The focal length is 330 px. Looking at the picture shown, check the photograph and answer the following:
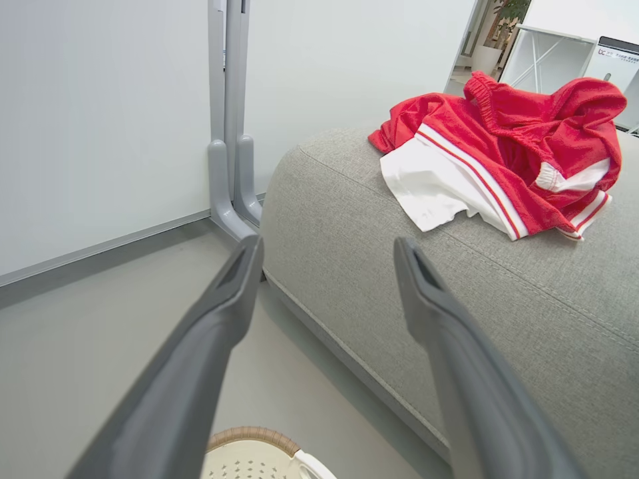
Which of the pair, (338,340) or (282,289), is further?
(282,289)

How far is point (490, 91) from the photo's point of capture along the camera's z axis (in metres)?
0.35

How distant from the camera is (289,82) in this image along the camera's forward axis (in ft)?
2.31

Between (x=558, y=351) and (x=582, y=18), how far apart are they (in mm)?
3692

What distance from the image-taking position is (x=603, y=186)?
0.32 metres

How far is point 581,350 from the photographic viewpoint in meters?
0.26

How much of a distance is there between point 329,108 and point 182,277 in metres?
0.55

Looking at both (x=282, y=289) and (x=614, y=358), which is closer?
(x=614, y=358)

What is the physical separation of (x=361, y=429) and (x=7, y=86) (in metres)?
0.66

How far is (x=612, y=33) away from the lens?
8.173 ft

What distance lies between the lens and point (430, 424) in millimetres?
381

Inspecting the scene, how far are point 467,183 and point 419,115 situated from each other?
0.12m

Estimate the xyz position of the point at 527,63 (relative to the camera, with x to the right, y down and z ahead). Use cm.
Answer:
(206.4, -174.6, 311.1)

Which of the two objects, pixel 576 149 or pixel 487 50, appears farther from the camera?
pixel 487 50

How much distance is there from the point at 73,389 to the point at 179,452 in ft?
1.78

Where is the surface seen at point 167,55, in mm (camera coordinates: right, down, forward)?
(-243, -294, 504)

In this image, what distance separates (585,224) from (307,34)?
62.1cm

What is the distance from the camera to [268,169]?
2.603 ft

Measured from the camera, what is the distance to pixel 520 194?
1.022 ft

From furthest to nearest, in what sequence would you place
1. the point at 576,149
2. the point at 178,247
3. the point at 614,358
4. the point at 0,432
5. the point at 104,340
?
the point at 178,247 > the point at 104,340 > the point at 0,432 > the point at 576,149 > the point at 614,358

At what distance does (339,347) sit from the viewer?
0.47m

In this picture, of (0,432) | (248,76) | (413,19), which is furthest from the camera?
(413,19)

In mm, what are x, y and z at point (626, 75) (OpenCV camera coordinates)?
(2339, -1251, 2332)
